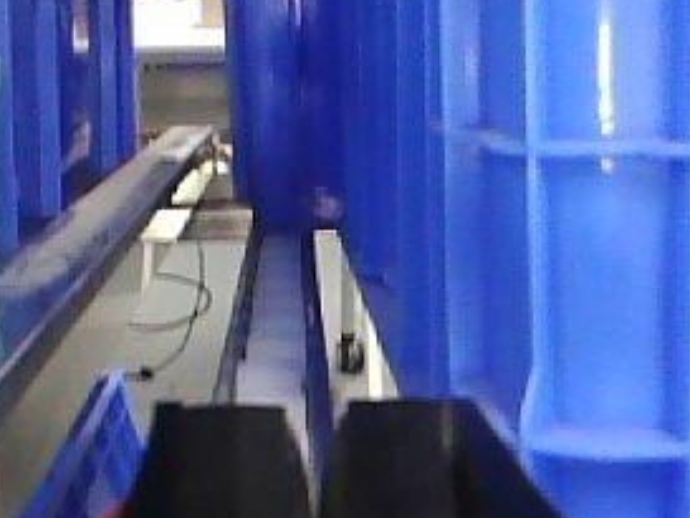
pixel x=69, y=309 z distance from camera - 47.0 centimeters
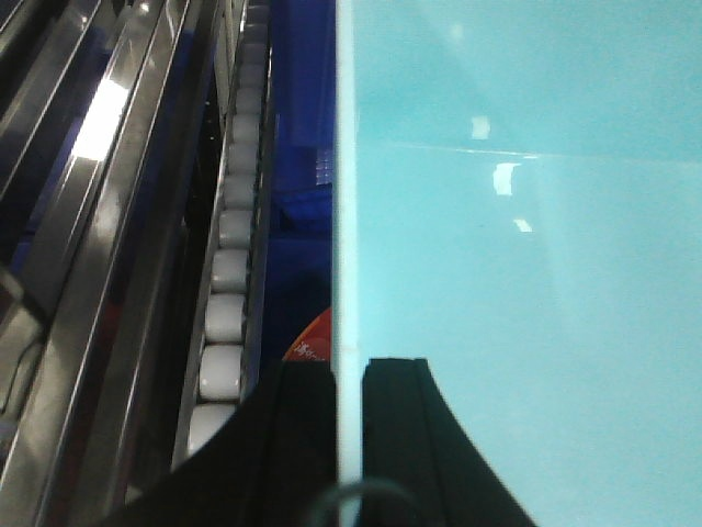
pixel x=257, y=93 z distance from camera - 49.8 centimeters
